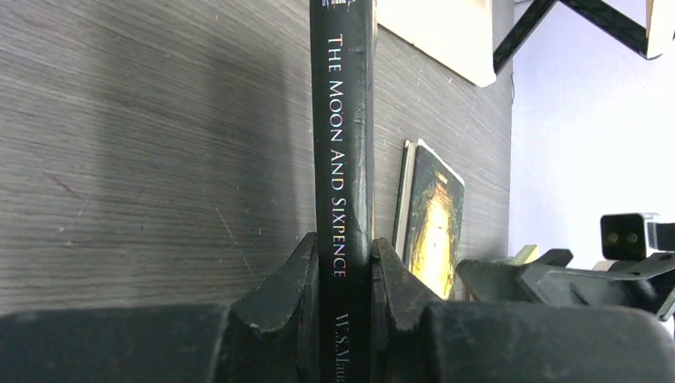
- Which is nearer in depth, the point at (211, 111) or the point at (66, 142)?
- the point at (66, 142)
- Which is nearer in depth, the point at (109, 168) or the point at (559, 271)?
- the point at (109, 168)
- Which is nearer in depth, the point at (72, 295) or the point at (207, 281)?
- the point at (72, 295)
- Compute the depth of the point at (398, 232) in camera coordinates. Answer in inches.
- 15.2 in
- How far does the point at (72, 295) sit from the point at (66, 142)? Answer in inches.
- 2.5 in
